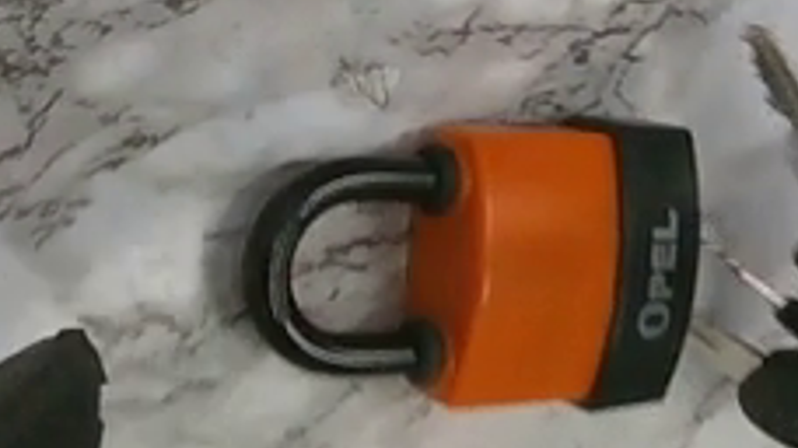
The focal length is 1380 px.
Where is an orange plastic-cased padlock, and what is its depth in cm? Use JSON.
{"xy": [554, 232], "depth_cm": 20.3}
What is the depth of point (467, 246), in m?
0.20
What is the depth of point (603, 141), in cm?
21.1
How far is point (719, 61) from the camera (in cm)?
25.2
